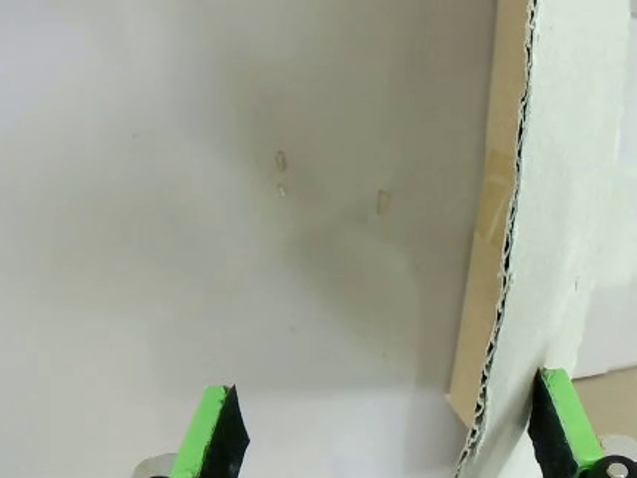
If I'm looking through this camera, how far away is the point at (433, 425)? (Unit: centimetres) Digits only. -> 33.0
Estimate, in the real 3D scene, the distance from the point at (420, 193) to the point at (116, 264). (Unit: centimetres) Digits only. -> 16.3
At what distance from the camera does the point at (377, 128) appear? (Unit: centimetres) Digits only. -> 26.5
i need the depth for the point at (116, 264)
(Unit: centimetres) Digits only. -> 26.1
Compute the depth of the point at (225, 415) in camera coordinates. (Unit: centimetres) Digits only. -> 12.9
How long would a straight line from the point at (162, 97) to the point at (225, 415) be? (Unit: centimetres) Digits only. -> 16.7
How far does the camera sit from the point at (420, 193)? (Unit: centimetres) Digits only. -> 27.9
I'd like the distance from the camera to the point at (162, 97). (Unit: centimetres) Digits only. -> 24.1
